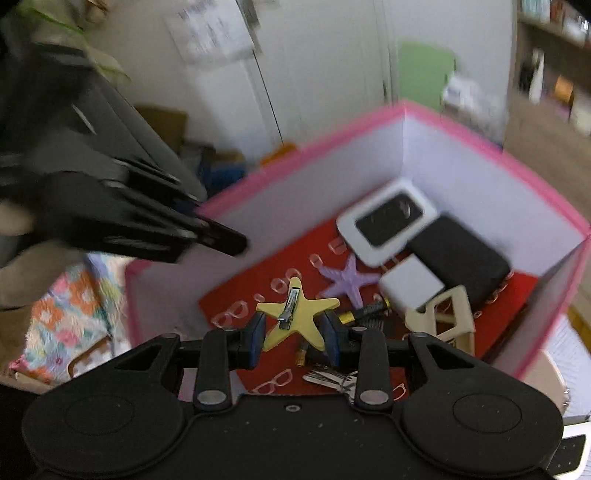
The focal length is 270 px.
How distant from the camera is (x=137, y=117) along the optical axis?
645 mm

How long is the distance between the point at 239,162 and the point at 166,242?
1.084 m

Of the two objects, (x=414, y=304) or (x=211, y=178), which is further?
(x=211, y=178)

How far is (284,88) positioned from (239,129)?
289 mm

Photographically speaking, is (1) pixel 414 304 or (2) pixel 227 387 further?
(1) pixel 414 304

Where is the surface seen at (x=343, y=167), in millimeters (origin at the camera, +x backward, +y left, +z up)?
(-250, -50, 86)

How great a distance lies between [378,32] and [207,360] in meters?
1.673

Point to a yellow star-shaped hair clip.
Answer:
(296, 314)

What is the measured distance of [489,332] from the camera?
181 mm

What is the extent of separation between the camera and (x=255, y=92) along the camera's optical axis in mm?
1047

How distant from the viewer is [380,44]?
3.693 ft

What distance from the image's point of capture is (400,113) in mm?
222

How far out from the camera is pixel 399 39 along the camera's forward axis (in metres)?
1.062

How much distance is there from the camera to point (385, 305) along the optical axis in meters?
0.228

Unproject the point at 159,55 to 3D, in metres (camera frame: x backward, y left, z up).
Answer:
(-0.736, 0.496, 0.760)

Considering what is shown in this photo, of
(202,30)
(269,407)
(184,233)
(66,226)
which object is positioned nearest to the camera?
(269,407)

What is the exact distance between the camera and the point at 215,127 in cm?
107.1

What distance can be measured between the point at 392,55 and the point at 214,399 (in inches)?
69.20
